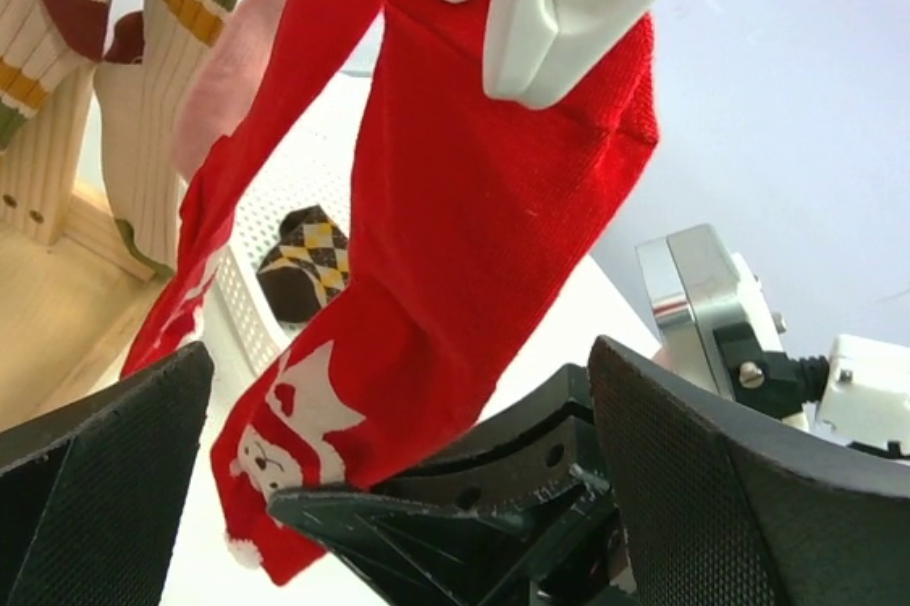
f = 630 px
Input: Lateral offset, tool tip to the red sock at <484, 197>? Roughly is fine. Use a full sentence.
Output: The arm's lateral step to align the jaws with the red sock at <484, 197> is 19 mm right.
Input: Are my finger tips less than 100 mm off from the white plastic clip at <563, 8>?
Output: Yes
Input: In gripper-forward terms, how far away is the red sock at <484, 197> from the tips? Roughly is fine. Use a full sentence.
Output: The approach-axis offset between the TCP and the red sock at <484, 197> is 19 mm.
